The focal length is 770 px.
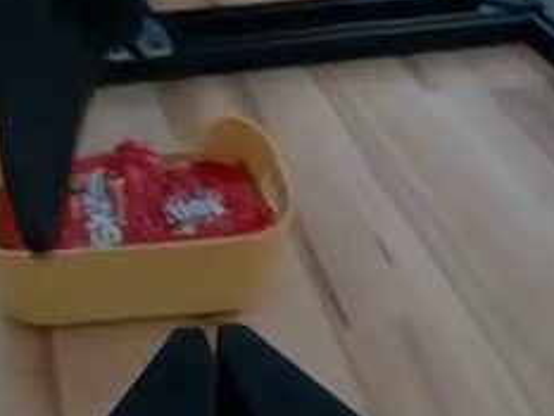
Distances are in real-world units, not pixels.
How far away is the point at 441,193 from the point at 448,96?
0.12 m

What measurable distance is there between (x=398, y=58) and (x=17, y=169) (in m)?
0.51

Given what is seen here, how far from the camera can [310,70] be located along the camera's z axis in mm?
594

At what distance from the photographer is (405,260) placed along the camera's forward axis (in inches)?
17.16

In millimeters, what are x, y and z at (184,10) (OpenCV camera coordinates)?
(-76, -157, 619)

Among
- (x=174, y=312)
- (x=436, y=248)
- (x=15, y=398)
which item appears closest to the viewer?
(x=15, y=398)

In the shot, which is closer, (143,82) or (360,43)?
(143,82)

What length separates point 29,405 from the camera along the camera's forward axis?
33.2cm

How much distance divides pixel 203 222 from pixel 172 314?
4.8 cm

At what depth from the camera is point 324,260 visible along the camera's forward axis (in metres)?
0.43

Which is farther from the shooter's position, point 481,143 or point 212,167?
point 481,143

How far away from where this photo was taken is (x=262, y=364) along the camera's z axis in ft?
0.30

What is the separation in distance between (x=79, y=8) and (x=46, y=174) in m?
0.05

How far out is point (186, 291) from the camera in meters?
0.37

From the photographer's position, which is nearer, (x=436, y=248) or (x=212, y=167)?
(x=212, y=167)

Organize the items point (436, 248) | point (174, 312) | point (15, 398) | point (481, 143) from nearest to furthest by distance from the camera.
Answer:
point (15, 398), point (174, 312), point (436, 248), point (481, 143)

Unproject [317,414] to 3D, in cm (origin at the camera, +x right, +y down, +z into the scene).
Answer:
(0.4, 2.0, 7.8)

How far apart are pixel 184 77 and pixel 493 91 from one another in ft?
0.71

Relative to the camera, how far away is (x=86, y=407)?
335 mm

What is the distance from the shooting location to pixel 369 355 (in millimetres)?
380

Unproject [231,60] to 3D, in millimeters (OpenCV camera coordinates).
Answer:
(-35, -109, 579)

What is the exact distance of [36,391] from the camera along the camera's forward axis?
0.34 meters

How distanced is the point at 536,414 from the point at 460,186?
6.44 inches
